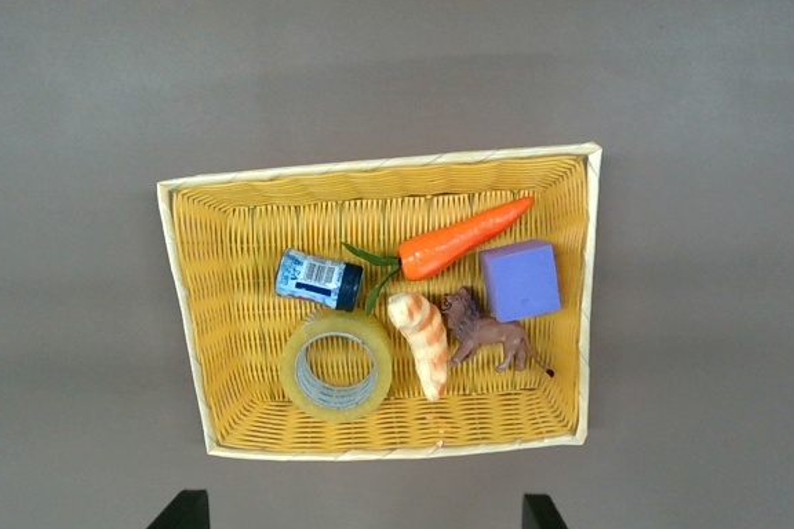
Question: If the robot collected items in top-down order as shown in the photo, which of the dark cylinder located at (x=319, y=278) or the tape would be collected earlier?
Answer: the dark cylinder

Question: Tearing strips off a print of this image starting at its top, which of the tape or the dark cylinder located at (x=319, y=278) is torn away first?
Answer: the dark cylinder

